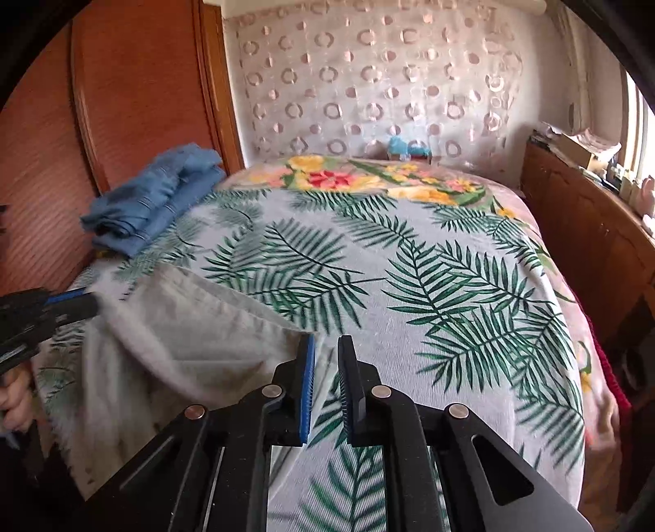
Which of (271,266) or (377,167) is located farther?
(377,167)

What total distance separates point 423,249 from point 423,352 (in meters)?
0.135

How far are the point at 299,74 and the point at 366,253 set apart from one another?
1.983 meters

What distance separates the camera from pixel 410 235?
0.288m

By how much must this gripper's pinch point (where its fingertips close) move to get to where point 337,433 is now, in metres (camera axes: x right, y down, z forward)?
(0.007, 0.056, 0.008)

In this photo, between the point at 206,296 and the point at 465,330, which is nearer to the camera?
the point at 465,330

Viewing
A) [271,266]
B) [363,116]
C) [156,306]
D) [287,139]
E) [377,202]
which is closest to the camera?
[156,306]

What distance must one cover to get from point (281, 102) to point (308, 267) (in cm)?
203.9

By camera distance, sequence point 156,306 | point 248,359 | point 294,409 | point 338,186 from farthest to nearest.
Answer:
point 338,186 > point 156,306 > point 248,359 > point 294,409

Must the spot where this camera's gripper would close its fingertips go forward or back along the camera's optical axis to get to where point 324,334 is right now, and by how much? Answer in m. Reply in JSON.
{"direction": "forward", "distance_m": 0.064}

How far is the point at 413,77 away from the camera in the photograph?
4.177ft

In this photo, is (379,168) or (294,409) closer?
(294,409)

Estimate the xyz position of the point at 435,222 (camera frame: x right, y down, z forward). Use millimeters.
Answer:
(149, -81, 309)

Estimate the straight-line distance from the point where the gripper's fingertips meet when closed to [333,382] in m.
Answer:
0.046

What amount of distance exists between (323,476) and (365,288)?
0.161 meters

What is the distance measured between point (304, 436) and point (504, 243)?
0.329 m

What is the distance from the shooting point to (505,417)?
4.93 inches

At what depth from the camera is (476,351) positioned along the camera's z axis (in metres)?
0.167

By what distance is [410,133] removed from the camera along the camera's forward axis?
1579 millimetres

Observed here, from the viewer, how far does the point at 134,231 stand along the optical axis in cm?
30.1

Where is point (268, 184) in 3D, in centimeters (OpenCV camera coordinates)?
(-24.4, -43.8, 105.3)

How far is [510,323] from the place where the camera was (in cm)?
18.1

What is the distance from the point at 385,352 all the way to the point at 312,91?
2.042 metres

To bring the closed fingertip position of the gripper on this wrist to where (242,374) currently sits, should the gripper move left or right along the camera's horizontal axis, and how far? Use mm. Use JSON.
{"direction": "left", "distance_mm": 57}

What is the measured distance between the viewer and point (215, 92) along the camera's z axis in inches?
37.09

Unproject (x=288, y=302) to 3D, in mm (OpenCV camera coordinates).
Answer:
(-31, 17, 224)

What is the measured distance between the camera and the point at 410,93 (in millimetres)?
1373
